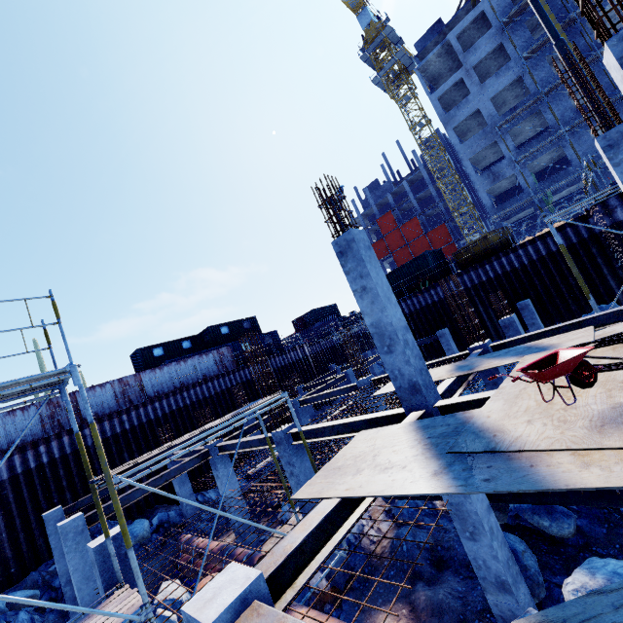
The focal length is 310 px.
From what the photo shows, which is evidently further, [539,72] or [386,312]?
[539,72]

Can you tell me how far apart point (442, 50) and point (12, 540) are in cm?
5327

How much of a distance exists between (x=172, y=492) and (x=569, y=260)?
78.3 feet

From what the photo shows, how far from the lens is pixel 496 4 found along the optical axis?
30.4 metres

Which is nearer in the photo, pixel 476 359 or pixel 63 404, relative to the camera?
pixel 476 359

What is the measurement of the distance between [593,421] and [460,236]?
216 feet

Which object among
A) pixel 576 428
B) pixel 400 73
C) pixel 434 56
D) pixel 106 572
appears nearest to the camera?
pixel 576 428

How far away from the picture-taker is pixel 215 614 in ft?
9.00

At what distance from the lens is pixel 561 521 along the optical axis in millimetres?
7039

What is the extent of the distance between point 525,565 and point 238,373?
2216cm

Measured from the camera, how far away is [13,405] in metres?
5.69

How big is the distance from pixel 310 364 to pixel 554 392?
2806 centimetres

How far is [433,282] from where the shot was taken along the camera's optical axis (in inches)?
953

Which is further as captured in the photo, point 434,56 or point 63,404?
point 434,56

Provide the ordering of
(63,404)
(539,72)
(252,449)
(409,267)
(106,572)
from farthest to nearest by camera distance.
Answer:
(539,72), (409,267), (63,404), (252,449), (106,572)

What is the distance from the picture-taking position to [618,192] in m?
10.5

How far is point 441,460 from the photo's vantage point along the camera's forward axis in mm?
4043

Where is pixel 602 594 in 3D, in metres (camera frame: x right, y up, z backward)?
(1.67, -1.63, -1.79)

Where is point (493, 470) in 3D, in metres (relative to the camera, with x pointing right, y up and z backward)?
(1.97, -1.73, -3.38)

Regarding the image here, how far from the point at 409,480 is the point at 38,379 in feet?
19.7

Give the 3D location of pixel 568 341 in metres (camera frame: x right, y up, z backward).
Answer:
(5.69, -0.66, -6.91)

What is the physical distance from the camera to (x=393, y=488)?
12.7ft

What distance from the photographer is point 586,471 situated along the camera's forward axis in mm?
2797
